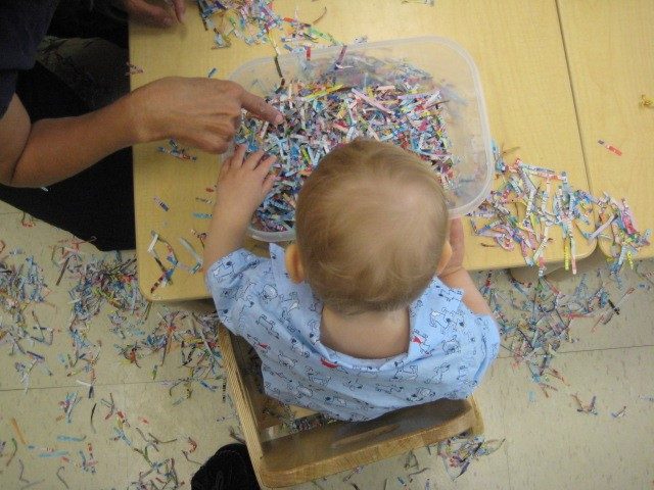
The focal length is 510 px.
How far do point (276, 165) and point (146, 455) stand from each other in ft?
3.58

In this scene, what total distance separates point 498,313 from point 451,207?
2.52ft

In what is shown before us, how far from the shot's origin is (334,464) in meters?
0.79

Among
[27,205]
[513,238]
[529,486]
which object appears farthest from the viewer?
[529,486]

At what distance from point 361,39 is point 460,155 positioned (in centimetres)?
31

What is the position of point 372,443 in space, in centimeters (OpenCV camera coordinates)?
(8, 33, 86)

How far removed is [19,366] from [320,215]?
1450mm

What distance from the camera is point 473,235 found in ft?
3.15

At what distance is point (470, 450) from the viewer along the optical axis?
5.00 feet

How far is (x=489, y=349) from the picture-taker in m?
0.91

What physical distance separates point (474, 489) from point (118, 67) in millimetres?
1651

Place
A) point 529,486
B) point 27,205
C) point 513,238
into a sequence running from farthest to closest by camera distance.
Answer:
1. point 529,486
2. point 27,205
3. point 513,238

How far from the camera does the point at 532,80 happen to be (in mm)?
1003

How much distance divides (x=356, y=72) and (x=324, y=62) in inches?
2.6

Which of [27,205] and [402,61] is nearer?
[402,61]

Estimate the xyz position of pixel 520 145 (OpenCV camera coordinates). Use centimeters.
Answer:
(37, -19, 99)

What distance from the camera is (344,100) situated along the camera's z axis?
0.99 m

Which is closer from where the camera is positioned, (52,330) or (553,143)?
(553,143)

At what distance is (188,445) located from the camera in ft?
5.15

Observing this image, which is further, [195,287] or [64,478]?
[64,478]

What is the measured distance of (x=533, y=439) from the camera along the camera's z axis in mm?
1530

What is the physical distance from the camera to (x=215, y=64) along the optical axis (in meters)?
1.03

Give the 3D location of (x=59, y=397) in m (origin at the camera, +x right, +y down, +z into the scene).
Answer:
(-0.84, 0.48, 1.62)
